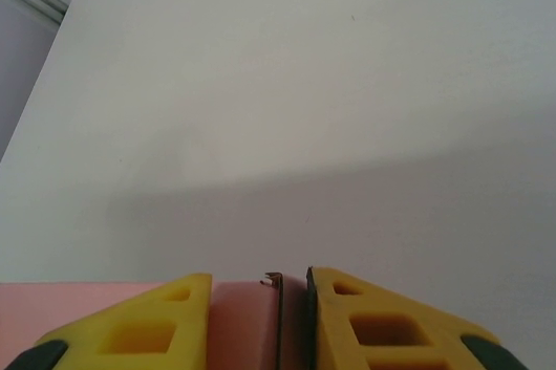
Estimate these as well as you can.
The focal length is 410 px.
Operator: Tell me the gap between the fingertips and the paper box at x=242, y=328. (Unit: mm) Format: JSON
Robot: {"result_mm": 12}
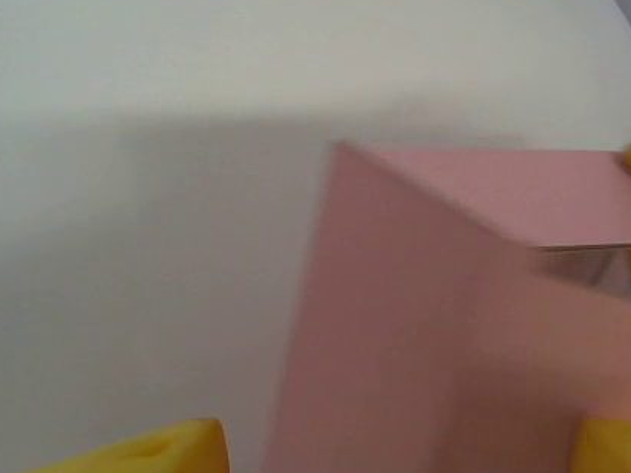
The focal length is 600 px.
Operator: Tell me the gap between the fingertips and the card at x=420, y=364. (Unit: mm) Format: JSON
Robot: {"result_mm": 14}
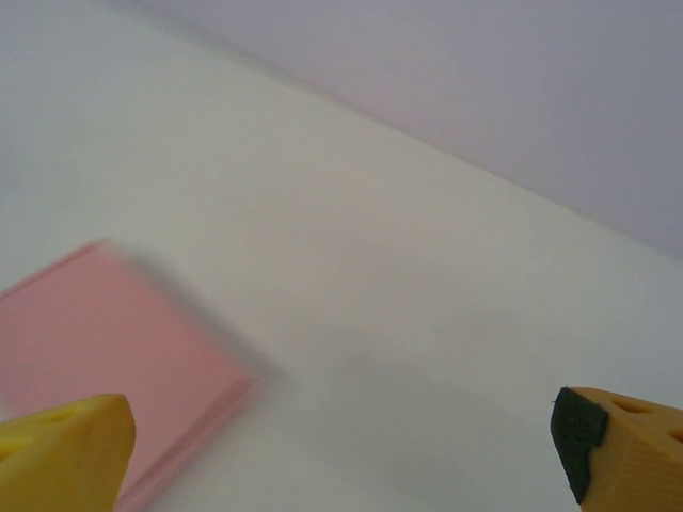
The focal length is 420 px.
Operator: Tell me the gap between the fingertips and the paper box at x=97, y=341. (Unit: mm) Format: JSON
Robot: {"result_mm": 249}
